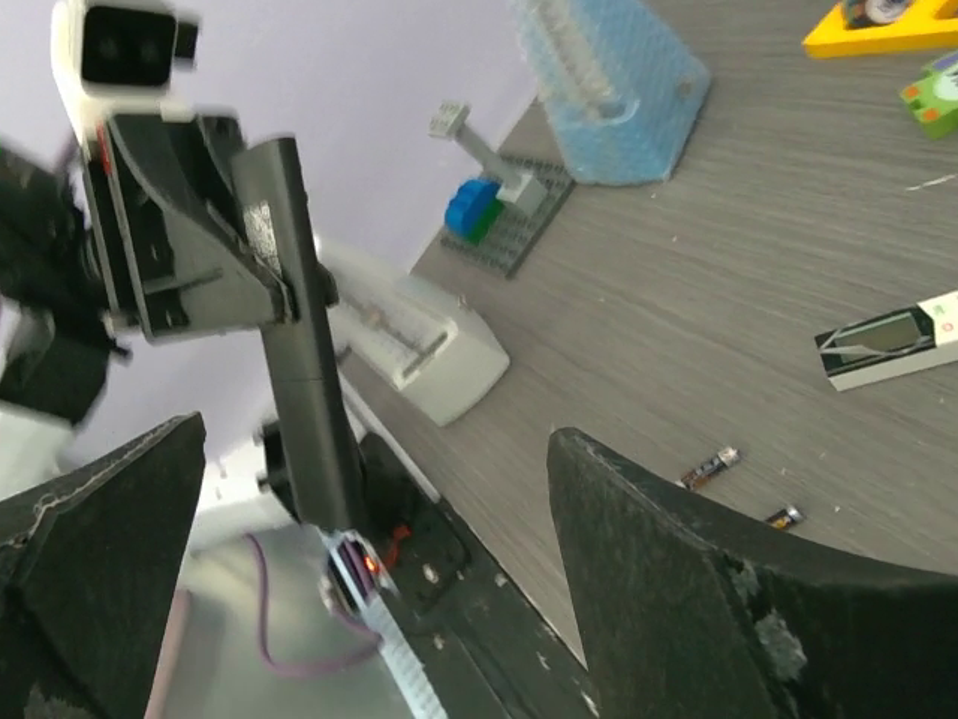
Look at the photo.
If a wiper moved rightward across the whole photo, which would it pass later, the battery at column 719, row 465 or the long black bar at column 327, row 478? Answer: The battery
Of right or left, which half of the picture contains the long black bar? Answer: Left
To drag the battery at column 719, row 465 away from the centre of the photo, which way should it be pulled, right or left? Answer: Right
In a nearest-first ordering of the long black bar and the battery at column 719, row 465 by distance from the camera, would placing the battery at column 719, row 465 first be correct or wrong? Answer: Wrong
